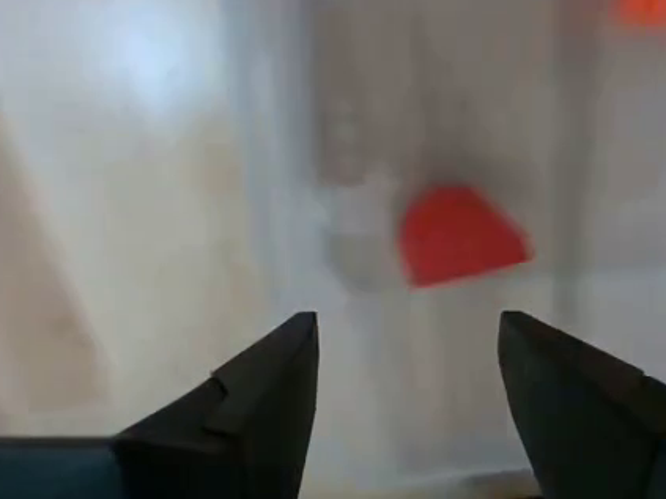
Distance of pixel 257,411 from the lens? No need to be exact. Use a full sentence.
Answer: Measured from the camera, pixel 257,411 is 7 cm away.
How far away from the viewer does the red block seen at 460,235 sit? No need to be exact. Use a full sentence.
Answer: By my estimate, the red block seen at 460,235 is 19 cm from the camera.
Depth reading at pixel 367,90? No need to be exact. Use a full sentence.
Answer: In camera coordinates, pixel 367,90 has a depth of 17 cm.
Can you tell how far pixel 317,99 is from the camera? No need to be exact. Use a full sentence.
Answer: The depth of pixel 317,99 is 17 cm.
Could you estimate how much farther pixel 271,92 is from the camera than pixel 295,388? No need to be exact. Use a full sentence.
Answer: The distance from the camera to pixel 271,92 minus the distance to pixel 295,388 comes out to 8 cm.
